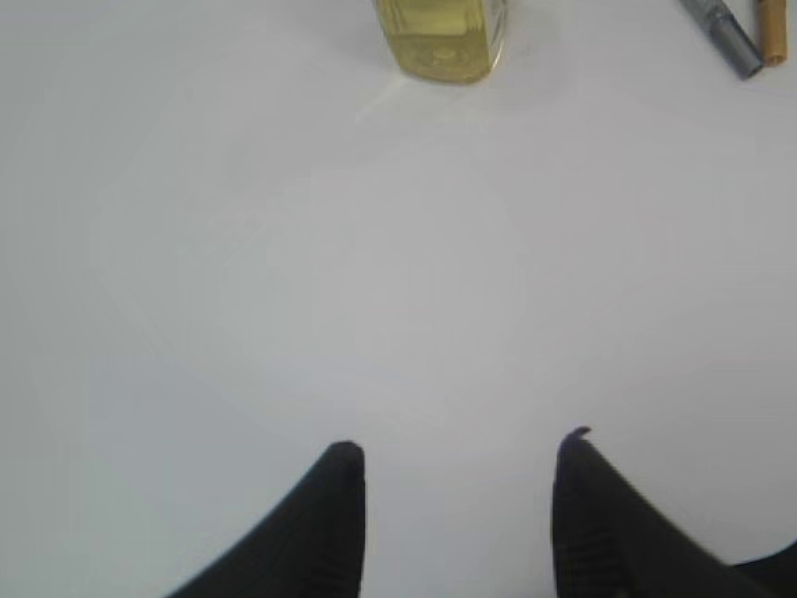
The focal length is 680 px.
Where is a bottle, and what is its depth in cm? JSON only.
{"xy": [442, 33], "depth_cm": 35.1}
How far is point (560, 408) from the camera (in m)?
0.352
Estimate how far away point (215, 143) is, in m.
0.401
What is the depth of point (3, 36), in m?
0.431
